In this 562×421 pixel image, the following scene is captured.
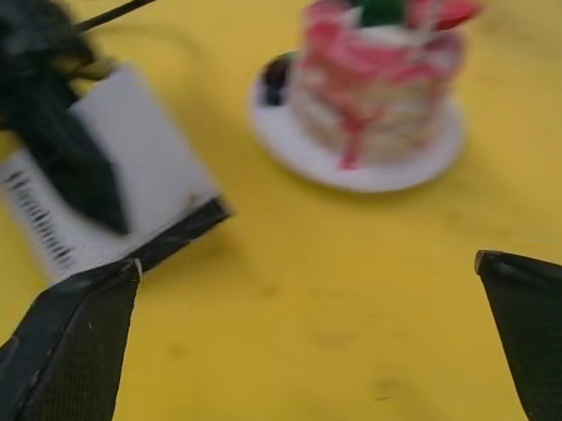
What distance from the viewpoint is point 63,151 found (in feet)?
0.628

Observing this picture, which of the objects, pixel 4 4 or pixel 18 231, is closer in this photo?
pixel 4 4

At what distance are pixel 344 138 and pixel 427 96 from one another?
0.143ft

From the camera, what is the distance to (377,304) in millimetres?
223

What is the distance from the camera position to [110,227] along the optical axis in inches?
7.91

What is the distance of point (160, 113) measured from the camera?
19.5 centimetres

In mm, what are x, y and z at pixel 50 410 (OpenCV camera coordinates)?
(-30, 26, 62)

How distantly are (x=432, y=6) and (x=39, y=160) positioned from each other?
0.179m

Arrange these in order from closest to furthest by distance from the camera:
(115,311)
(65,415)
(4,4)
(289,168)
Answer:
(65,415) → (115,311) → (4,4) → (289,168)

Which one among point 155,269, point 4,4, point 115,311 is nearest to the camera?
point 115,311

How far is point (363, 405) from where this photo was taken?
19.7 cm

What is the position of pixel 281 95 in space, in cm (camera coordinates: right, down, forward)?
(-0.1, -6.4, 27.4)

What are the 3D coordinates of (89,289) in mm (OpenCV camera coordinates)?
(-31, 13, 78)

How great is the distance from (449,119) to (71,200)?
203mm

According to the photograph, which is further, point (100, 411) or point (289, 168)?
point (289, 168)

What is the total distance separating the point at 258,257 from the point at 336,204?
53 mm

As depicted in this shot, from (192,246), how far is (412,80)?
126mm

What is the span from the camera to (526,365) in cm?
8.7

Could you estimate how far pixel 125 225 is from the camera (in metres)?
0.200

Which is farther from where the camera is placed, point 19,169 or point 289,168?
point 289,168

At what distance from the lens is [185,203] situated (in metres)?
0.199

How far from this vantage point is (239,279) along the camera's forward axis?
222 millimetres
